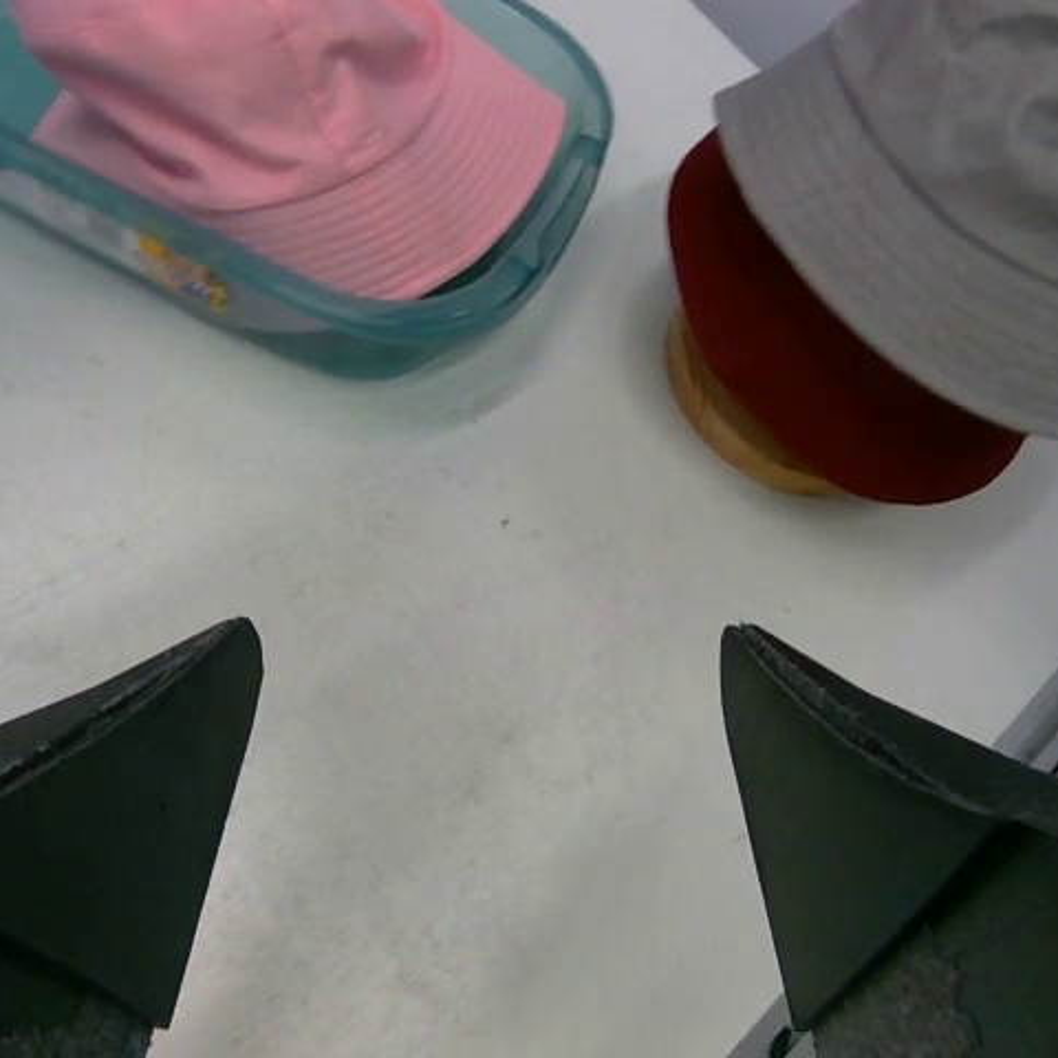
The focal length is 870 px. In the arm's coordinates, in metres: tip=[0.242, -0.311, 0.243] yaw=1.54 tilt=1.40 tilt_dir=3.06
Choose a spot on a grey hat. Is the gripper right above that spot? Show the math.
Grey hat: pixel (995, 177)
Spot straight below the gripper: (353, 850)
Offset right in the image: about 0.178 m
Offset up in the image: about 0.203 m
Image right, in the arm's axes = (cos(yaw), sin(yaw)) = (cos(1.54), sin(1.54)) = (0.031, 1.000)
Image up, in the arm's axes = (-sin(yaw), cos(yaw)) = (-1.000, 0.031)
Move = offset right * image right + offset up * image up = 0.178 * (0.031, 1.000) + 0.203 * (-1.000, 0.031) = (-0.197, 0.184) m
Target = tip + move = (0.242, -0.311) + (-0.197, 0.184) = (0.045, -0.127) m
Length of the move = sqrt((-0.197)^2 + 0.184^2) = 0.270 m
Lined up (within 0.02 m)? 0.270 >= 0.02, so no
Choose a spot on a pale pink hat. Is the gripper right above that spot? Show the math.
Pale pink hat: pixel (353, 137)
Spot straight below the gripper: (353, 850)
Offset right in the image: about -0.042 m
Offset up in the image: about 0.270 m
Image right, in the arm's axes = (cos(yaw), sin(yaw)) = (cos(1.54), sin(1.54)) = (0.031, 1.000)
Image up, in the arm's axes = (-sin(yaw), cos(yaw)) = (-1.000, 0.031)
Move = offset right * image right + offset up * image up = -0.042 * (0.031, 1.000) + 0.270 * (-1.000, 0.031) = (-0.271, -0.034) m
Target = tip + move = (0.242, -0.311) + (-0.271, -0.034) = (-0.029, -0.345) m
Length of the move = sqrt((-0.271)^2 + (-0.034)^2) = 0.273 m
Lined up (within 0.02 m)? 0.273 >= 0.02, so no
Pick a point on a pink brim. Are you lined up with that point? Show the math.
Pink brim: pixel (391, 232)
Spot straight below the gripper: (353, 850)
Offset right in the image: about -0.020 m, after correcting for the viewing angle (in raw pixels, the point is right of the landing spot)
Offset up in the image: about 0.250 m
Image right, in the arm's axes = (cos(yaw), sin(yaw)) = (cos(1.54), sin(1.54)) = (0.031, 1.000)
Image up, in the arm's axes = (-sin(yaw), cos(yaw)) = (-1.000, 0.031)
Move = offset right * image right + offset up * image up = -0.020 * (0.031, 1.000) + 0.250 * (-1.000, 0.031) = (-0.251, -0.012) m
Target = tip + move = (0.242, -0.311) + (-0.251, -0.012) = (-0.009, -0.323) m
Length of the move = sqrt((-0.251)^2 + (-0.012)^2) = 0.251 m
Lined up (within 0.02 m)? 0.251 >= 0.02, so no
